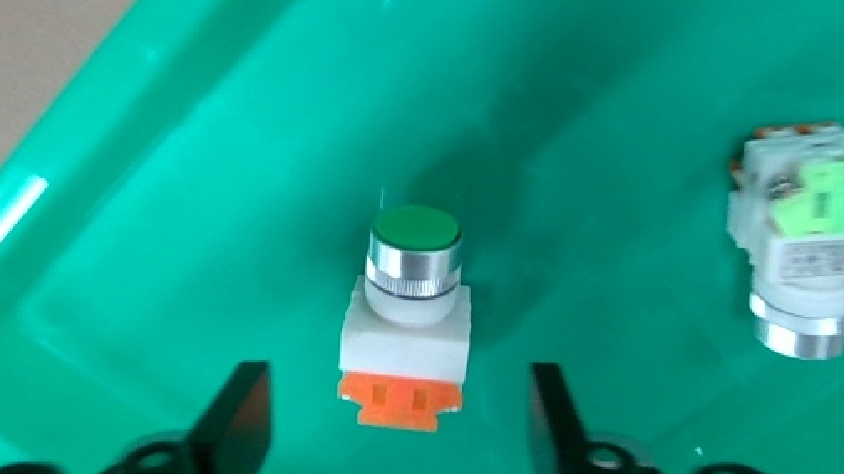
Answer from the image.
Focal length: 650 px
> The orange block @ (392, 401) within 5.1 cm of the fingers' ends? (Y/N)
Y
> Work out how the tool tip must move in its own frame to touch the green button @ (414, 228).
right: 0.3 cm, up: 3.7 cm and forward: 2.6 cm
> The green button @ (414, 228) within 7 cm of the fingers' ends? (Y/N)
Y
